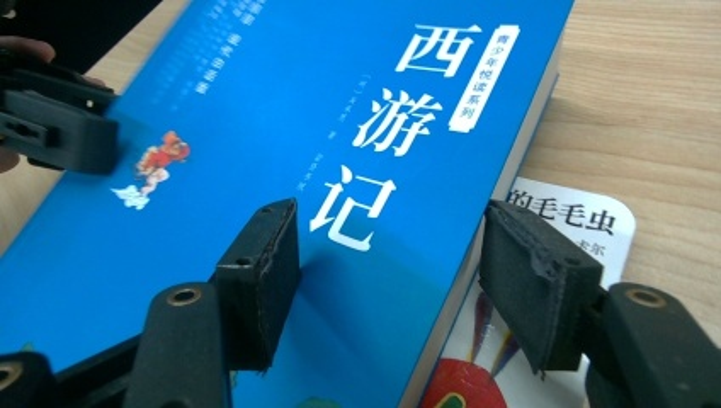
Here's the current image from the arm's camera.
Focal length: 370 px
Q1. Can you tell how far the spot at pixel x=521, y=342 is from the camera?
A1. 80 mm

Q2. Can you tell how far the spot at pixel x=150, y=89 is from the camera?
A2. 180 mm

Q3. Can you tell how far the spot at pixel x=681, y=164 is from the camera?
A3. 124 mm

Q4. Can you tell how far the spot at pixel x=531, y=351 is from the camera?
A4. 76 mm

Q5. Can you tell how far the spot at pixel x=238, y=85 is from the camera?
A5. 159 mm

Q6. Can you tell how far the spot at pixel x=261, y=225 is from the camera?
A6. 76 mm

